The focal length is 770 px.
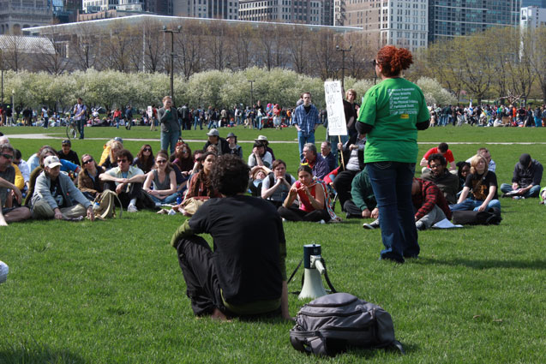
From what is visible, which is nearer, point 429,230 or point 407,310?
point 407,310

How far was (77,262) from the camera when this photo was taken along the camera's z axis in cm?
800

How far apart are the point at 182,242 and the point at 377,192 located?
9.13ft

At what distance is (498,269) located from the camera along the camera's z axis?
762 cm

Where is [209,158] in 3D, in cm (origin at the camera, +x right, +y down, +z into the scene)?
(-97, -35, 1181)

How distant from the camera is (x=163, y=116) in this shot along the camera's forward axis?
2008 cm

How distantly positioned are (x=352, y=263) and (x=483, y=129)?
4348cm

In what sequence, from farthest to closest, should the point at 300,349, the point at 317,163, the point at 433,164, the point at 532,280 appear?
the point at 317,163 → the point at 433,164 → the point at 532,280 → the point at 300,349

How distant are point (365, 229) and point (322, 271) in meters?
4.89

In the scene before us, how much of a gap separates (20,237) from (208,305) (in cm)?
484

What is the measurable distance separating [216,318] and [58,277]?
2340 mm

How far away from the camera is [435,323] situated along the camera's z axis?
558 centimetres

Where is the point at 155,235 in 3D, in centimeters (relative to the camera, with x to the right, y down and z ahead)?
(-154, 70, 1012)

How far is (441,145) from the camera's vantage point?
561 inches

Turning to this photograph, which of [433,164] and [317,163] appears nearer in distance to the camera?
[433,164]

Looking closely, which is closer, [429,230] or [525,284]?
[525,284]

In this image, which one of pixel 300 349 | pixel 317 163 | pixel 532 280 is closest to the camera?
pixel 300 349

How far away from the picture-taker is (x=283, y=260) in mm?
5496

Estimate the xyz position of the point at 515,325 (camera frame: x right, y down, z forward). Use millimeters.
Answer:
(1731, 1028, 5516)

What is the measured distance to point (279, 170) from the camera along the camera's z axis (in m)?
12.3

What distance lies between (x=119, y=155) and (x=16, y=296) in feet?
23.3

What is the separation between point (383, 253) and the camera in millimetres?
7973

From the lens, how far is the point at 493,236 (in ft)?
32.9
